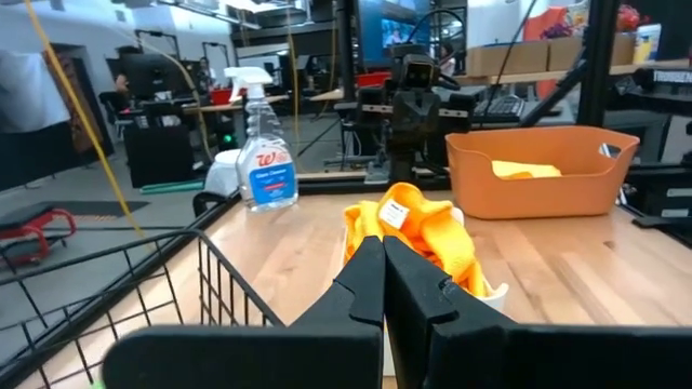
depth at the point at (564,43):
2.19 m
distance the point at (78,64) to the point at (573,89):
6.40 m
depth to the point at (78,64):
5.03 m
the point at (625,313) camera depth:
0.35 m
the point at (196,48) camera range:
5.44 m
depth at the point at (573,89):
0.67 m
